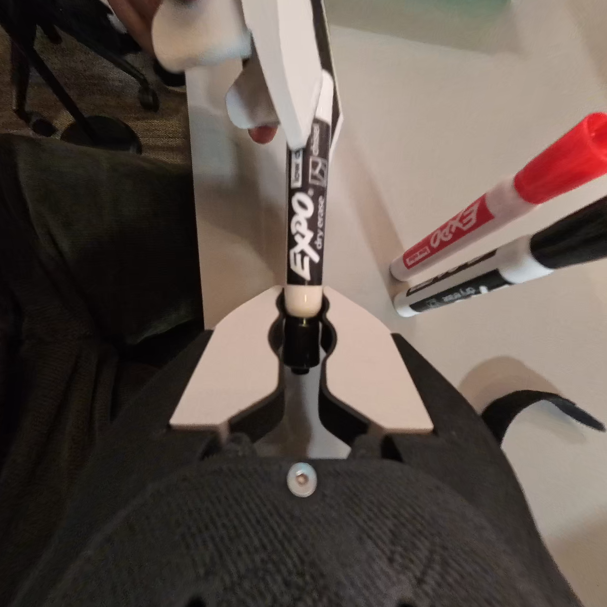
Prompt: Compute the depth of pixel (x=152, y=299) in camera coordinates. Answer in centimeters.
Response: 26

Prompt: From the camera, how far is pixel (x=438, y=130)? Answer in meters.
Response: 0.22

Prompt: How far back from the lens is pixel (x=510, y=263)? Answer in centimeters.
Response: 10

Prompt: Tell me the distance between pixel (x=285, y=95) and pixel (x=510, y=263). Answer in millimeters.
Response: 103

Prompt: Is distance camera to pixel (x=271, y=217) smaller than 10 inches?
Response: yes

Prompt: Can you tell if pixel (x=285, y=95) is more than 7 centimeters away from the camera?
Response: yes

